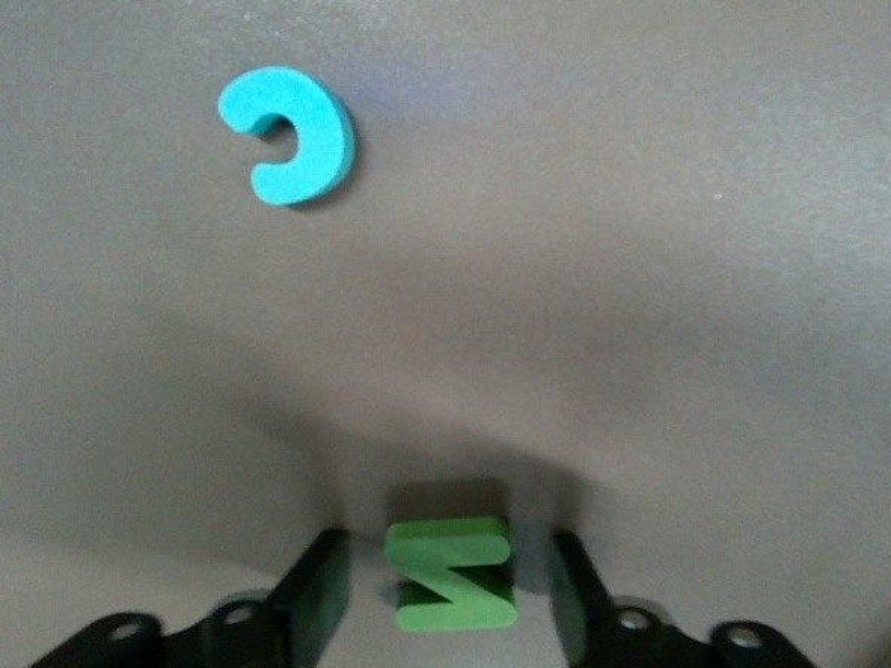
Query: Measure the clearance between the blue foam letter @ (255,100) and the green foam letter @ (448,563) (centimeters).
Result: 8.0
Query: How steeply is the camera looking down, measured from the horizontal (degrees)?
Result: 71
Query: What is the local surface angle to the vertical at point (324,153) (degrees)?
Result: 88
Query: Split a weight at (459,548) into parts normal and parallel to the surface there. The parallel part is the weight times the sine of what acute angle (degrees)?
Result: 1
